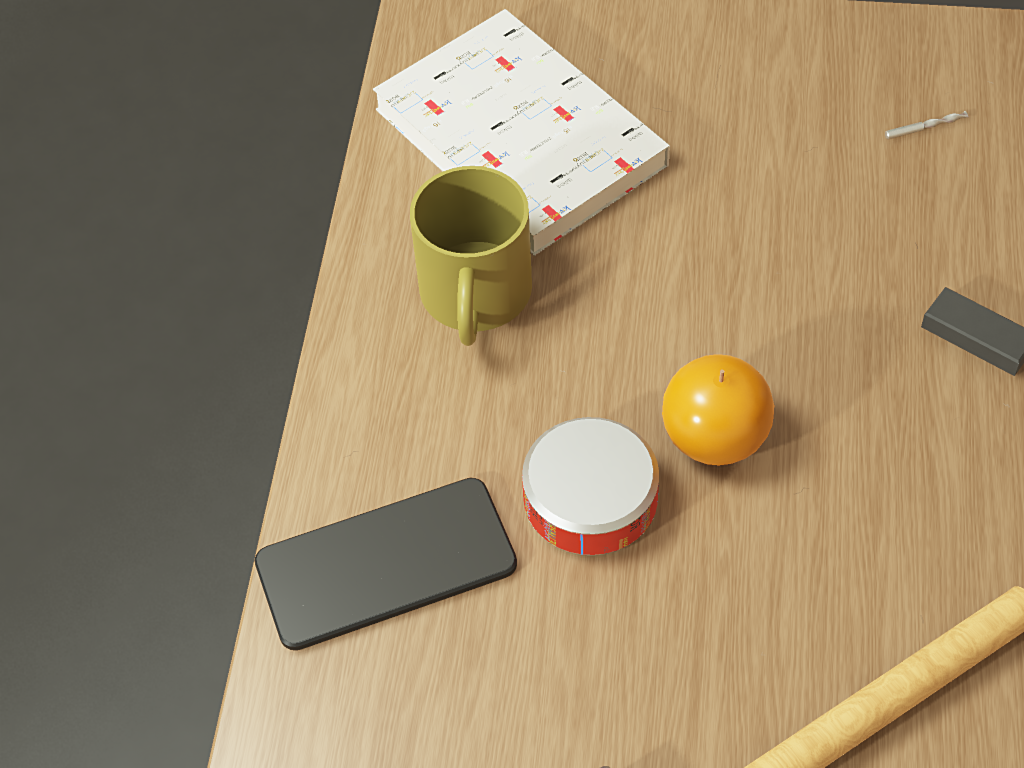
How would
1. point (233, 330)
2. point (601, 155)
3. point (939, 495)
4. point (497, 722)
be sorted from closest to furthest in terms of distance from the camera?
point (497, 722) < point (939, 495) < point (601, 155) < point (233, 330)

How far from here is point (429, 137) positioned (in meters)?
1.270

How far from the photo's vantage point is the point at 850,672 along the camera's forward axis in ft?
3.430

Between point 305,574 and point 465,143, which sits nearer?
point 305,574

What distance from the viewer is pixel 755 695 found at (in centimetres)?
103.9

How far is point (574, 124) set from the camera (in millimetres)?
1272

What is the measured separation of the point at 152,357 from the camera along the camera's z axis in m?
2.118

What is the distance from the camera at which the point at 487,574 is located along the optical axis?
1.082 meters

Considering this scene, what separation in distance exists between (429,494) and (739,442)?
0.198 metres

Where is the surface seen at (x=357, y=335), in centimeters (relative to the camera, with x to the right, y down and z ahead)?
(-10.5, -3.3, 119.9)

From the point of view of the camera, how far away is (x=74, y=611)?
75.86 inches

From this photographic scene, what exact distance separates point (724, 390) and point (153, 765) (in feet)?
3.192

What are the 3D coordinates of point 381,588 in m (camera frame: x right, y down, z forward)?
(-0.080, 0.125, 1.079)

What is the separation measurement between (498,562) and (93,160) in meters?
1.389

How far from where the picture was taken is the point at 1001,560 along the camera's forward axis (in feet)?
3.557

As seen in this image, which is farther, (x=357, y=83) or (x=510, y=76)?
(x=357, y=83)

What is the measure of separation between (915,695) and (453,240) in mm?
447

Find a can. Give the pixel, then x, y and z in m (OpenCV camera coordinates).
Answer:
[590,486], at (0.048, 0.063, 1.084)
